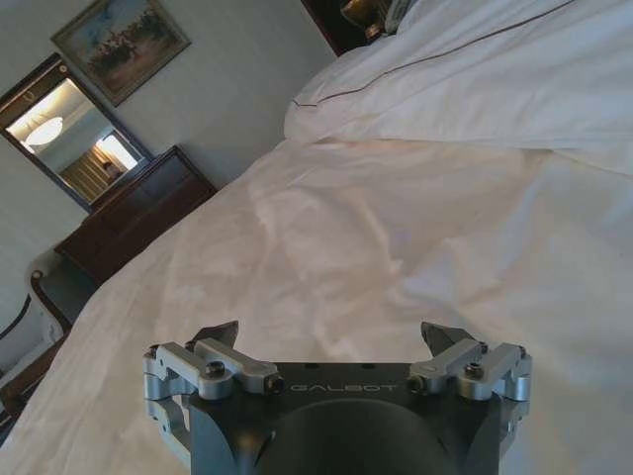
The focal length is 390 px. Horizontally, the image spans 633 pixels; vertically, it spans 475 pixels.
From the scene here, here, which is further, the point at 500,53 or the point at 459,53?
the point at 459,53

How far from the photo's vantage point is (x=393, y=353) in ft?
1.027

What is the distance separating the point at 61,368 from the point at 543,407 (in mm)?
1106

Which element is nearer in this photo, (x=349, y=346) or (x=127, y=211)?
(x=349, y=346)

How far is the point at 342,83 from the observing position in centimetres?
88.4

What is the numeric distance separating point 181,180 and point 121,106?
0.837 m

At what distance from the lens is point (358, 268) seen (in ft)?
1.441

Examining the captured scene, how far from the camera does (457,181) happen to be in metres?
0.462

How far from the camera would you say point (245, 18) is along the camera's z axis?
3158 mm

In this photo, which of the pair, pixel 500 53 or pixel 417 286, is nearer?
pixel 417 286

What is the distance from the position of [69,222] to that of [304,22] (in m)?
2.580

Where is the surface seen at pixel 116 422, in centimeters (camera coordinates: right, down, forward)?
(-26.4, 24.4, 51.8)

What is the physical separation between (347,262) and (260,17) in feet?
10.961

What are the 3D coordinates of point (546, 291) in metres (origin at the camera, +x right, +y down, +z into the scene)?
(0.159, 0.034, 0.261)

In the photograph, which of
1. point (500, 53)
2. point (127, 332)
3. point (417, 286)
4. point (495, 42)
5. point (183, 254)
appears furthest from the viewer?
point (183, 254)

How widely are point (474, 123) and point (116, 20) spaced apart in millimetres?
3369

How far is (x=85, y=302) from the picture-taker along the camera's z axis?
294.6cm

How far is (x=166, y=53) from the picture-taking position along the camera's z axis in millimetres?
3064

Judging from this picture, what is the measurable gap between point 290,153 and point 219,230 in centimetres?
27.8

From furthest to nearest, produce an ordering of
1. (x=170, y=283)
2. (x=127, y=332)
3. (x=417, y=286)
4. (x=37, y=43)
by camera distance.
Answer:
1. (x=37, y=43)
2. (x=170, y=283)
3. (x=127, y=332)
4. (x=417, y=286)

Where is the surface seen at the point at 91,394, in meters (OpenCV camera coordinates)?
(-0.380, 0.265, 0.662)

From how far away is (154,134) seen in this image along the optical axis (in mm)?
3185

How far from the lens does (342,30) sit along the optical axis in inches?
126.63
